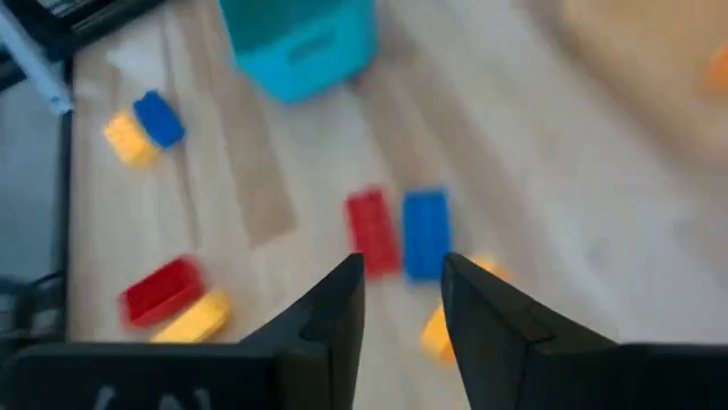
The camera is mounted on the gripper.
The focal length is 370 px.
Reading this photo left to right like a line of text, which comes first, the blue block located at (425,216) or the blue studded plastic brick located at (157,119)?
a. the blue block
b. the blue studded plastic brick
b
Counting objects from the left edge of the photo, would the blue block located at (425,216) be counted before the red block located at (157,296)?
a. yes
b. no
b
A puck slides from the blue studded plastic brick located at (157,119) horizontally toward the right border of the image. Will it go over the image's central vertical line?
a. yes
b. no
a
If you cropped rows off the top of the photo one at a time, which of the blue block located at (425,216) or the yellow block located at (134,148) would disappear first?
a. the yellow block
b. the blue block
a
